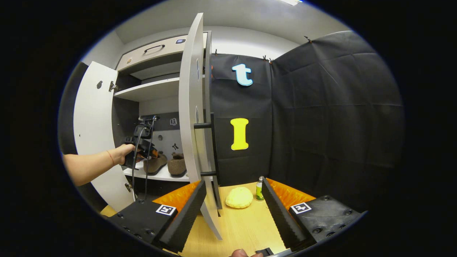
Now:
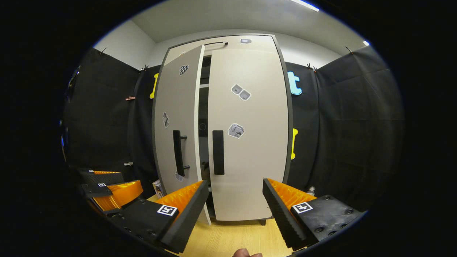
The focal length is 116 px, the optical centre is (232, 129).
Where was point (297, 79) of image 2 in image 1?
[248, 71]
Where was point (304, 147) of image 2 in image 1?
[258, 136]
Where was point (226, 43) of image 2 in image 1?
[163, 45]
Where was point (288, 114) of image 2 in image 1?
[207, 103]
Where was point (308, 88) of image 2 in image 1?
[261, 79]
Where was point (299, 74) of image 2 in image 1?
[252, 66]
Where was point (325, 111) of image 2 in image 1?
[278, 101]
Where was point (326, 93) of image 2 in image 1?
[279, 82]
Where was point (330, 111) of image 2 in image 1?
[283, 100]
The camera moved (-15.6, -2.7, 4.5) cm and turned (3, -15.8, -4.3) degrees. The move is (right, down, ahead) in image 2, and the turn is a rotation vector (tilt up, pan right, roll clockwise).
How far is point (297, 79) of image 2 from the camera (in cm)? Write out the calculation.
Match in image 1: (248, 71)
Lens distortion: too large to triangulate
Depth by eye ≈ 94.8 cm
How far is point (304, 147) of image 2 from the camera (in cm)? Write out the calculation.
Match in image 1: (258, 136)
Lens distortion: too large to triangulate
Depth by eye ≈ 95.1 cm
